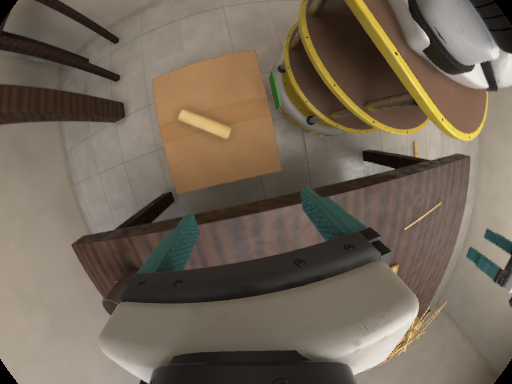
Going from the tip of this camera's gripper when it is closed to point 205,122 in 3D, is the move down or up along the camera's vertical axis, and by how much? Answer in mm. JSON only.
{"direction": "up", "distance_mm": 276}

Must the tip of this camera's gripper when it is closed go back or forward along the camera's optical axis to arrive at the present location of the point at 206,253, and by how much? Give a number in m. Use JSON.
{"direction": "forward", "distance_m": 0.241}

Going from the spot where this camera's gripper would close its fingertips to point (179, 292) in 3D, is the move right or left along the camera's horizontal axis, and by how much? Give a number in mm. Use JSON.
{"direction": "left", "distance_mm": 21}

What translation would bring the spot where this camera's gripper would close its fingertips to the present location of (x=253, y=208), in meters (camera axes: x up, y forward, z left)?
(-0.018, 0.246, -0.002)

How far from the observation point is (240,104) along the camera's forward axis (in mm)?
642

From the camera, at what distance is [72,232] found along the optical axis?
3.125ft

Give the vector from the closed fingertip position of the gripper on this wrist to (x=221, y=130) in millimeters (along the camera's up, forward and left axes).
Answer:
(245, 454, 118)

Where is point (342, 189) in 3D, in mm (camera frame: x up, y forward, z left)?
(6, 418, -212)

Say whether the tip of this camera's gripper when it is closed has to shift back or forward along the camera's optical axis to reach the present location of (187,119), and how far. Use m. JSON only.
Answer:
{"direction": "forward", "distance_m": 0.434}

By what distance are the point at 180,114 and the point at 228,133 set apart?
20.3 cm

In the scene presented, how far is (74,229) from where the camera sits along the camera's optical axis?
3.224ft

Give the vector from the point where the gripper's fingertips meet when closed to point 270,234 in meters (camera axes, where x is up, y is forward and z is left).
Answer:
(-0.078, 0.233, -0.042)

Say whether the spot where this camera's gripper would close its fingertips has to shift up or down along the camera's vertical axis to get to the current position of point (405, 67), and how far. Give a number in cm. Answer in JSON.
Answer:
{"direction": "up", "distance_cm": 20.5}

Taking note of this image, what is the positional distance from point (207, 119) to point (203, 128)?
37 mm

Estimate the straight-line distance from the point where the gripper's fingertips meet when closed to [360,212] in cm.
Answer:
36.0

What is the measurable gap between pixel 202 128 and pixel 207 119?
0.038 meters

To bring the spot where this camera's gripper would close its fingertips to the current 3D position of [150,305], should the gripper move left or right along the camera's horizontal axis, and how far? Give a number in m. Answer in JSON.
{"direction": "left", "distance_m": 0.032}

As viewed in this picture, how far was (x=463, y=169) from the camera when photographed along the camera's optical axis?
0.401 meters

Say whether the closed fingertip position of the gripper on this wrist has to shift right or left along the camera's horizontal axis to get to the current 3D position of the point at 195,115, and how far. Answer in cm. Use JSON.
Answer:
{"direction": "left", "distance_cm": 21.6}

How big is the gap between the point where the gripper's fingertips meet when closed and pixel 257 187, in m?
0.947
